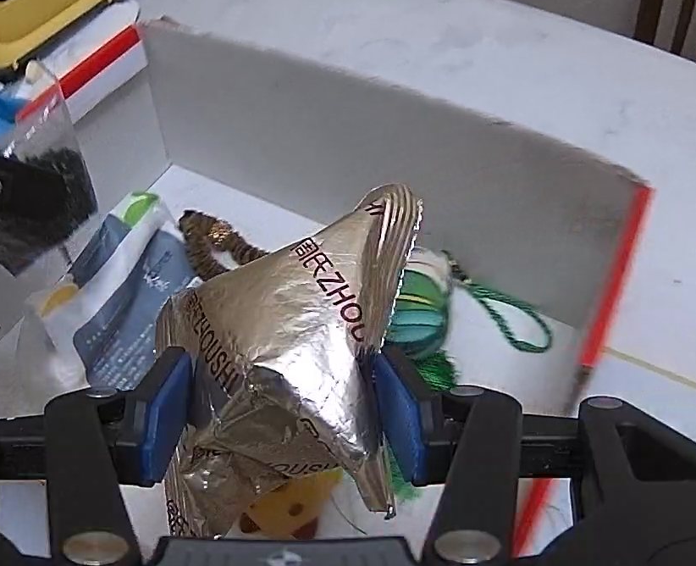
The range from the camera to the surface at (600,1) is 105 centimeters.
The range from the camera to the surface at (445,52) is 47 centimeters.
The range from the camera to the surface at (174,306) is 15 centimeters.
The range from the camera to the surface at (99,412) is 9 centimeters.
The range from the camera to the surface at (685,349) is 31 centimeters.
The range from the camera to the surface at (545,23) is 49 centimeters.
